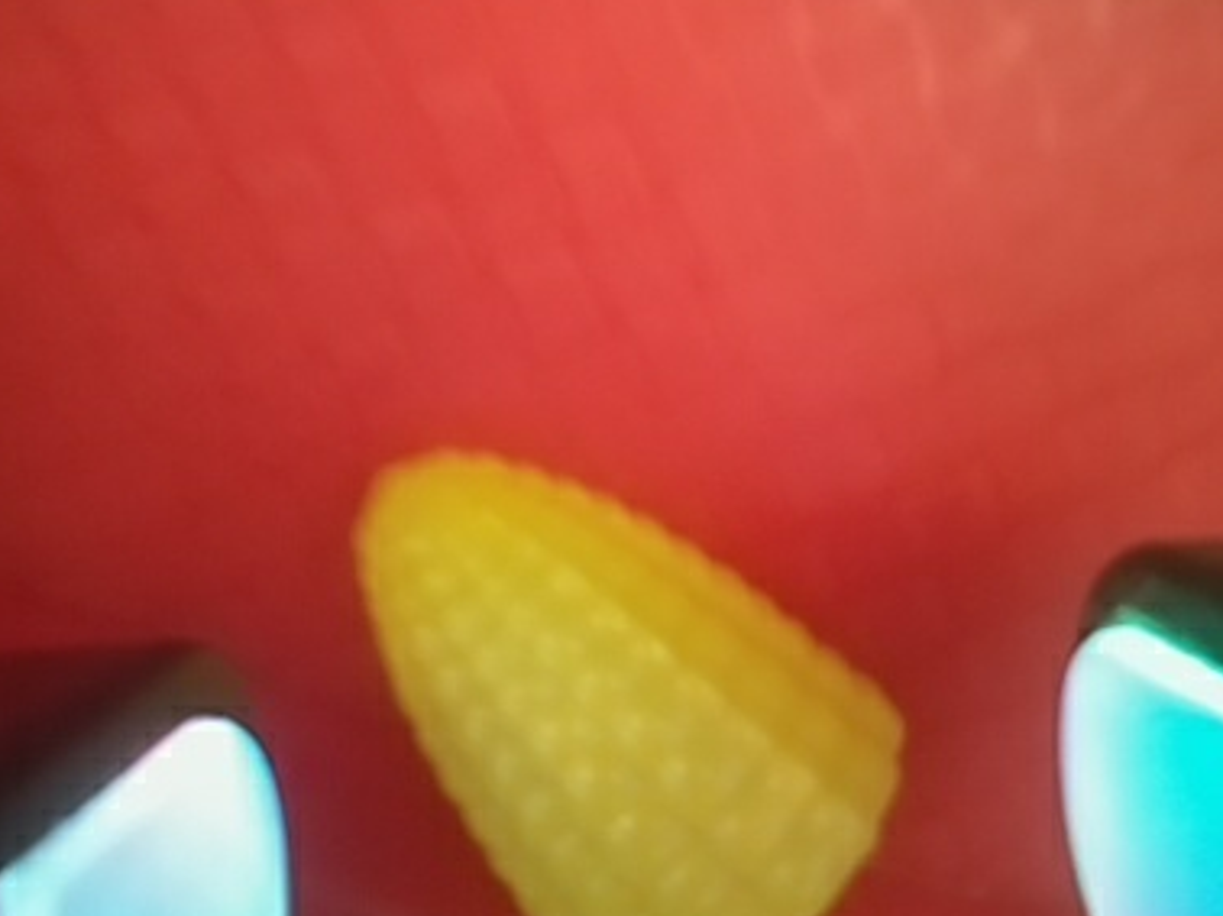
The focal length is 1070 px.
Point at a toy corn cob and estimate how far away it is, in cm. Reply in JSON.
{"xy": [671, 771], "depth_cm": 6.9}
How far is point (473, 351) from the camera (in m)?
0.09
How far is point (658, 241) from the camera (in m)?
0.09
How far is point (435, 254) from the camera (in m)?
0.09
